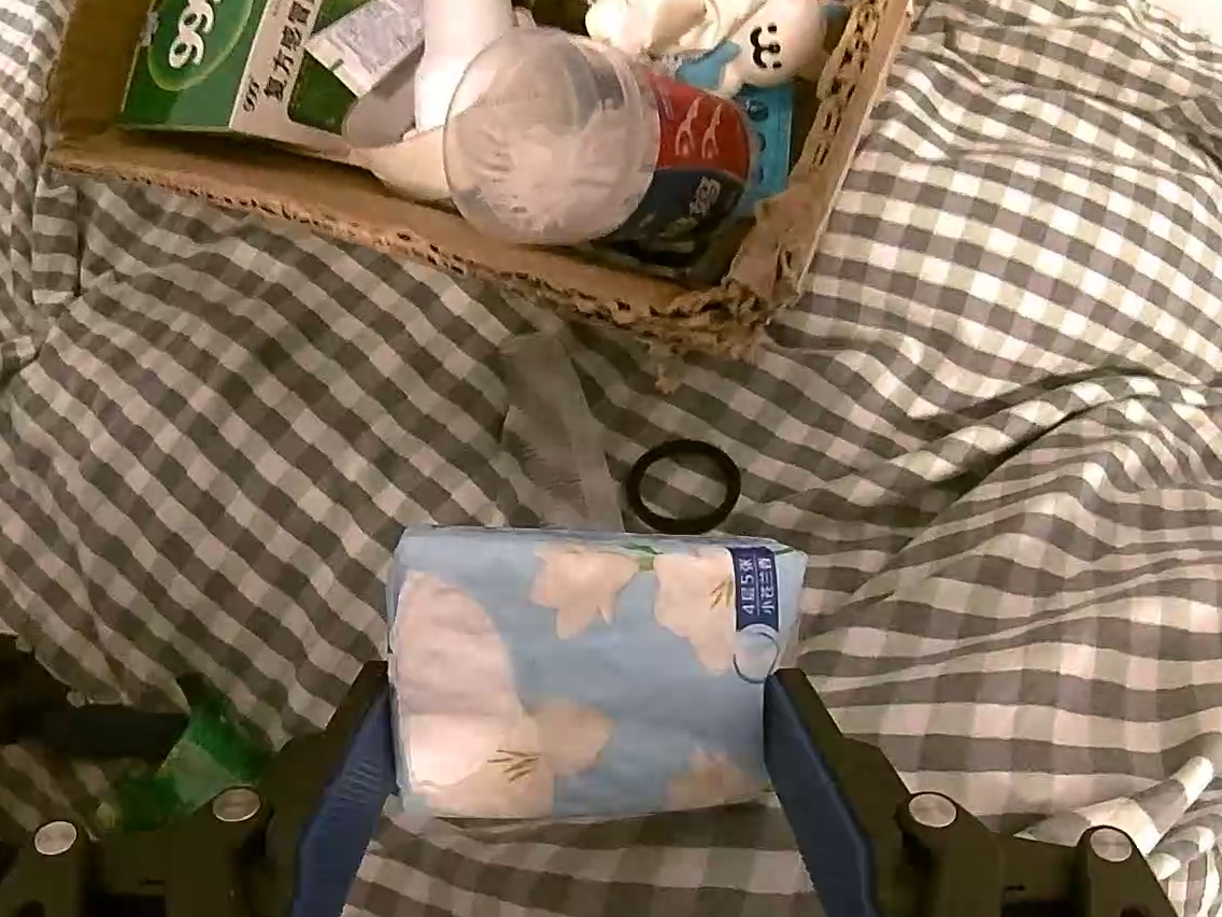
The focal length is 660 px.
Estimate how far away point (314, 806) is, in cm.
7.6
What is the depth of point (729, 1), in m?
0.152
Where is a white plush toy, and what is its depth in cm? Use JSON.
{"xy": [773, 43], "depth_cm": 15.9}
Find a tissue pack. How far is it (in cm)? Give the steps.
Pixel: (587, 673)
Opposite edges: (389, 671), (765, 682)
Size in pixels = √((765 − 389)² + (682 − 671)²) = 376 px
Actual size ≈ 6.5 cm
Depth = focal length × actual size / size in pixels = 660 × 6.5 / 376 = 11.4 cm
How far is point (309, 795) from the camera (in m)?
0.078
